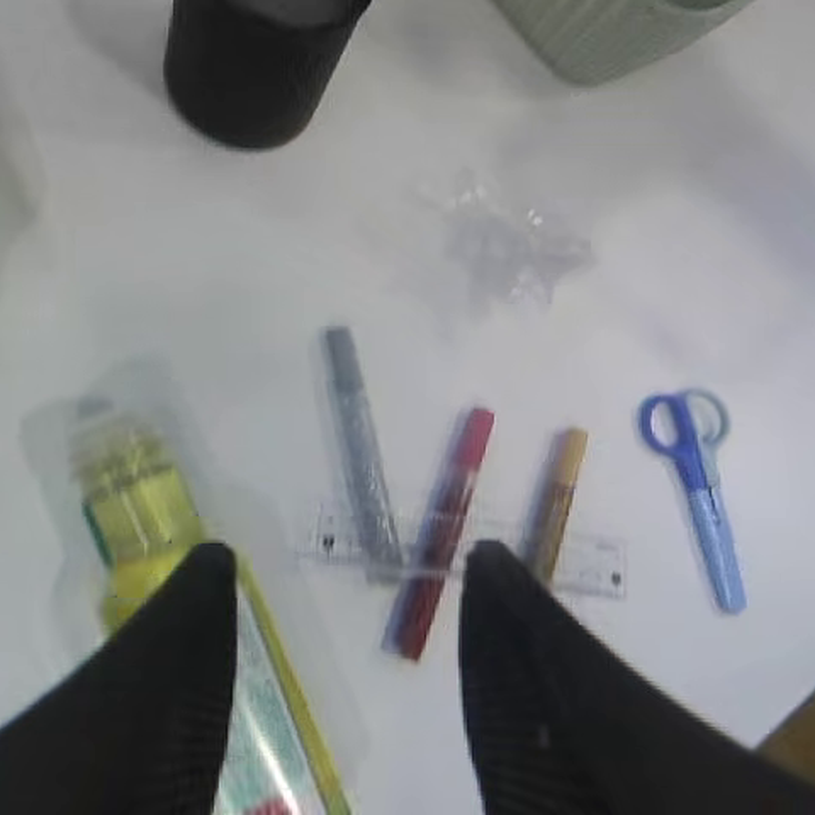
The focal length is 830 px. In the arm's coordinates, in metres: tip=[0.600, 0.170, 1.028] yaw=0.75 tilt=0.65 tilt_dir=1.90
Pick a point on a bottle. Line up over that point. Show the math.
Bottle: pixel (140, 511)
Going straight down, the gripper lands at: (162, 573)
Gap right in the picture ≈ -0.015 m
Gap up in the picture ≈ 0.024 m
Picture right, in the arm's axes = (cos(yaw), sin(yaw)) = (cos(0.75), sin(0.75)) = (0.732, 0.682)
Picture up, in the arm's axes = (-sin(yaw), cos(yaw)) = (-0.682, 0.732)
Move = gap right · picture right + gap up · picture up = -0.015 · (0.732, 0.682) + 0.024 · (-0.682, 0.732) = (-0.027, 0.007) m
New position = tip + move = (0.600, 0.170) + (-0.027, 0.007) = (0.573, 0.177) m
Length of the move = √((-0.027)² + 0.007²) = 0.028 m
Already lined up (within 0.02 m)? 0.028 ≥ 0.02, so no
